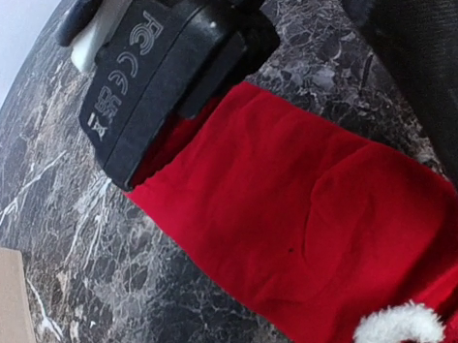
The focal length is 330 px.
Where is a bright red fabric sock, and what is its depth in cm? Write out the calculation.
Pixel: (331, 233)
Opposite edges: (265, 317), (402, 155)
Apparent size = sqrt((402 - 265)**2 + (317 - 155)**2) = 212 px
Physical size ~ 7.7 cm
Distance = focal length * physical size / apparent size = 330 * 7.7 / 212 = 12.0 cm
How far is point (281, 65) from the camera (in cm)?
15.0
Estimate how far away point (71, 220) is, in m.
0.191
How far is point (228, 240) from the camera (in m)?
0.131
